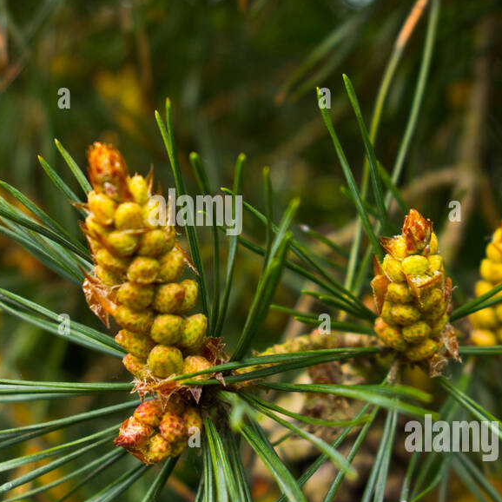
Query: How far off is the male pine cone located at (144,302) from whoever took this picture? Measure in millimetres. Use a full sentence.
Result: Along the camera's viewing axis, the male pine cone located at (144,302) is 159 millimetres out.
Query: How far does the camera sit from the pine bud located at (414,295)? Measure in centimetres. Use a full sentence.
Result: Measured from the camera, the pine bud located at (414,295) is 17.0 centimetres away.
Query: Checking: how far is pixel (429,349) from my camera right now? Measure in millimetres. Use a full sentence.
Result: Pixel (429,349) is at a depth of 176 millimetres.
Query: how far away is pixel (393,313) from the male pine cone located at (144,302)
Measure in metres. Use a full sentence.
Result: Measured point to point, the male pine cone located at (144,302) and pixel (393,313) are 0.043 metres apart.
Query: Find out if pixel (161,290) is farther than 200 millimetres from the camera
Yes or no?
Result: No.
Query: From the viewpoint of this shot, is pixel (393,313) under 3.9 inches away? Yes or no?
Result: No.
